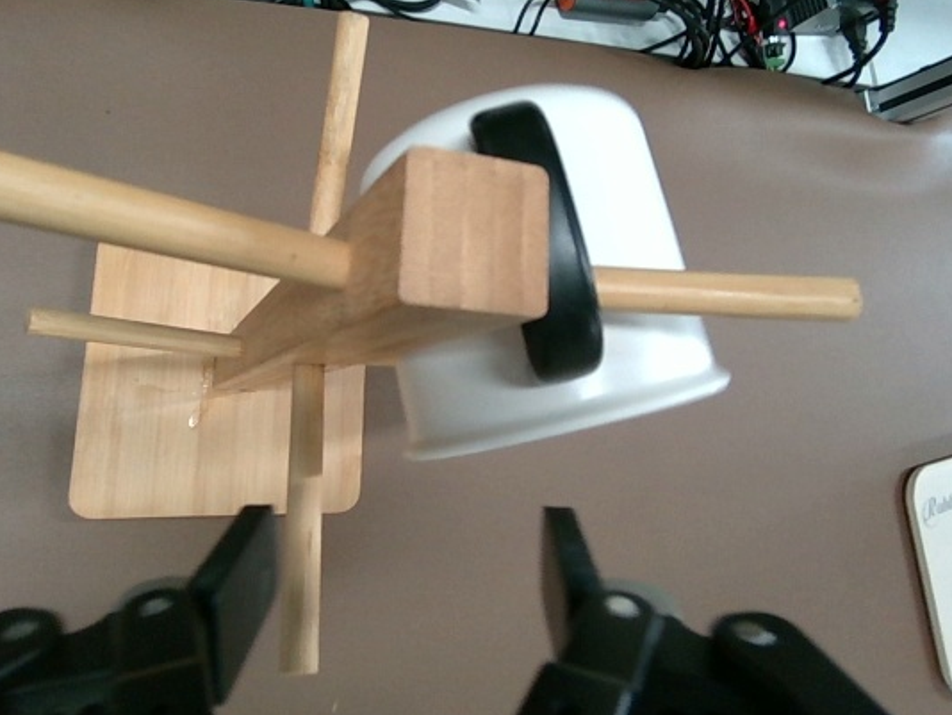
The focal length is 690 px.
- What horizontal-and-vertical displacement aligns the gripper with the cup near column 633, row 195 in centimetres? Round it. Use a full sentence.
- The lateral and vertical move bringing the gripper in line with the cup near column 633, row 195 is 6 centimetres to the right and 9 centimetres up.
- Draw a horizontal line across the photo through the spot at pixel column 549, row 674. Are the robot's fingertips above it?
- Yes.
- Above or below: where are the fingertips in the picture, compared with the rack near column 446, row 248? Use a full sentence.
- The fingertips appear below the rack near column 446, row 248 in the picture.
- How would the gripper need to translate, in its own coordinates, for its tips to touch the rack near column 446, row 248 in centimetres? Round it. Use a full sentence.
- To land the fingertips on the rack near column 446, row 248, translate the gripper 1 centimetre to the right, 7 centimetres up and 5 centimetres back.
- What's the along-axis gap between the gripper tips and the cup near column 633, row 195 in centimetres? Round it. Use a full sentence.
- The forward offset of the cup near column 633, row 195 from the gripper's fingertips along the tool axis is 2 centimetres.
